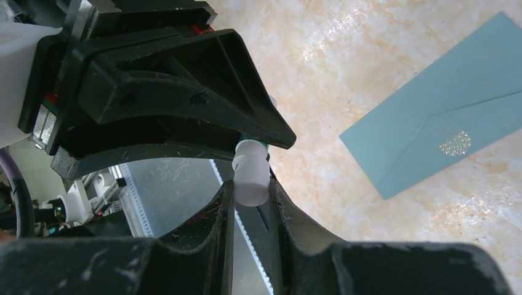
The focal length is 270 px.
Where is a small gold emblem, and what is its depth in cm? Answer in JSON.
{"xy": [455, 145], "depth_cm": 31.1}
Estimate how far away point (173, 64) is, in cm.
11.0
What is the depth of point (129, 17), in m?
0.095
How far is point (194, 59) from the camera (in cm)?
13.9
